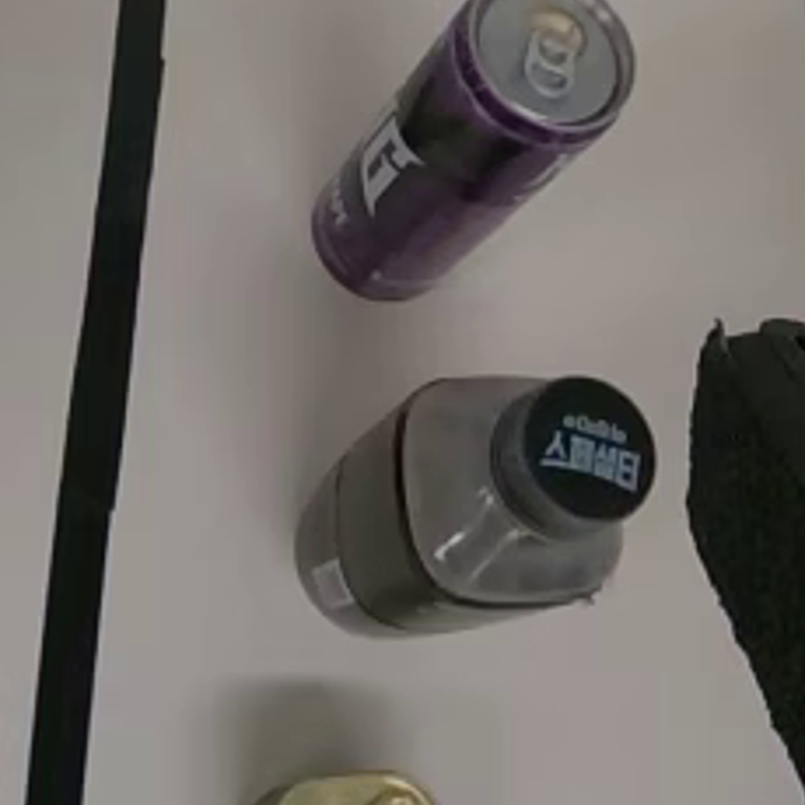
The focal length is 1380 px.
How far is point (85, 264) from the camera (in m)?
0.500
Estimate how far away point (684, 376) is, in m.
0.562
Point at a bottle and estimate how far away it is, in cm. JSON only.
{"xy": [474, 509], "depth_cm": 36.5}
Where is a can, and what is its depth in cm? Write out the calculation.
Position in the image: (526, 71)
Edges: (409, 79), (528, 197)
Size in pixels = √((528 − 409)² + (197 − 79)²) = 168 px
Real size ≈ 5.2 cm
Distance from the camera = focal length × real size / size in pixels = 1380 × 5.2 / 168 = 42.7 cm
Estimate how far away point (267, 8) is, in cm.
56.2
